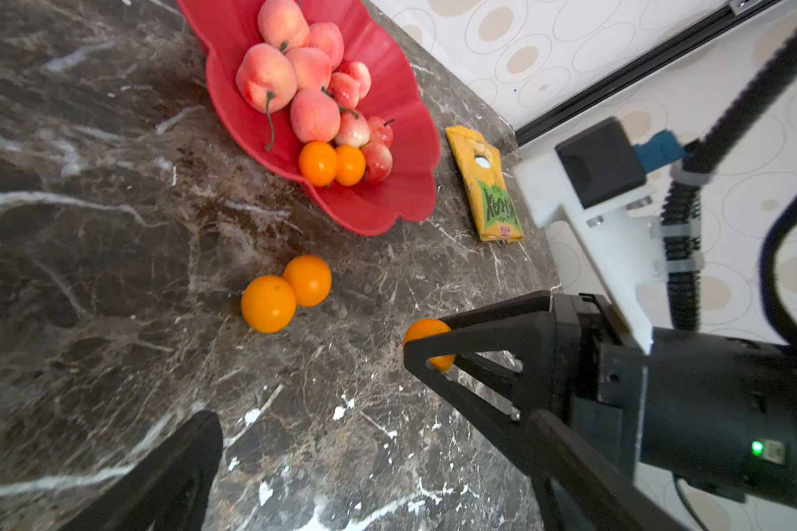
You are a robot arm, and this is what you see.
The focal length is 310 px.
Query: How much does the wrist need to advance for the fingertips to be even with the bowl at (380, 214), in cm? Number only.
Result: 18.3
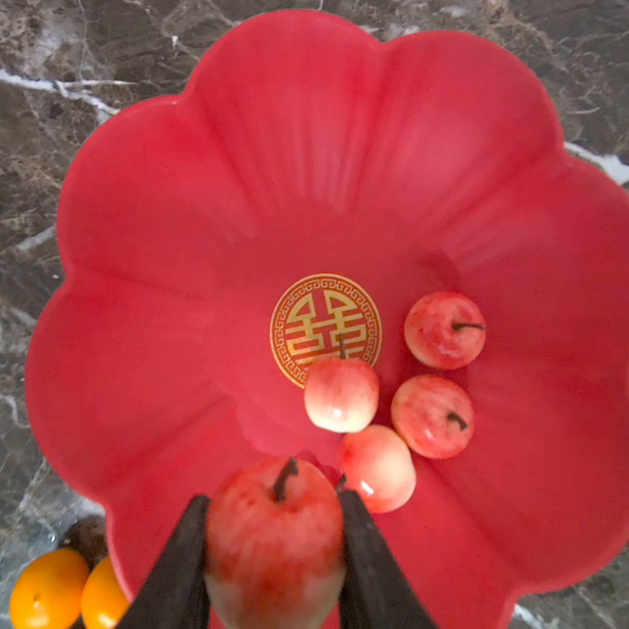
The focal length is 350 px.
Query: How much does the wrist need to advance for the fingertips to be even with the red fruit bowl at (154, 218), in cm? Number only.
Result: 10.6
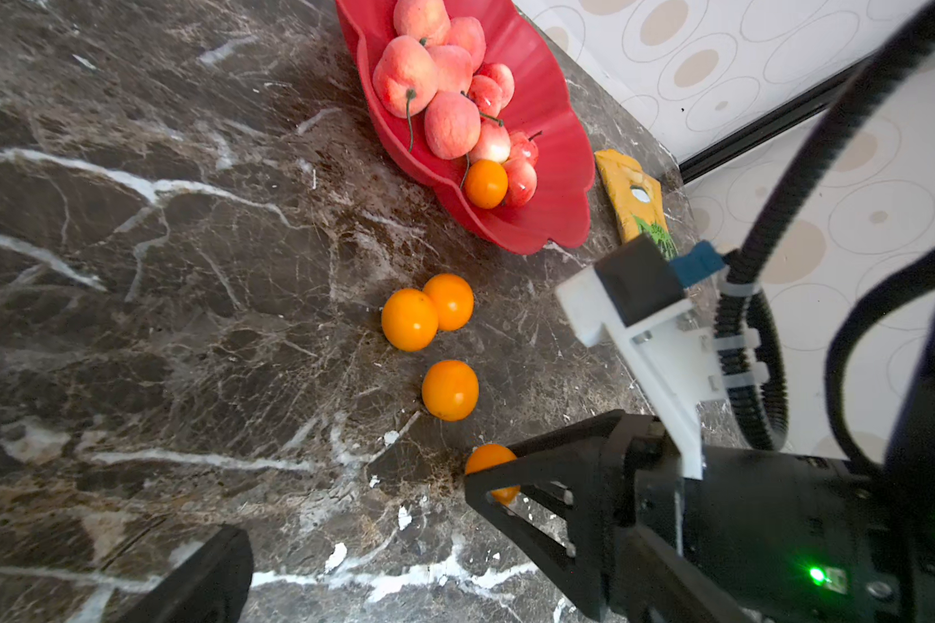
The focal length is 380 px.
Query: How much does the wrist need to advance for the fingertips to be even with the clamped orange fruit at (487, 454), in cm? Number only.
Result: 10.0
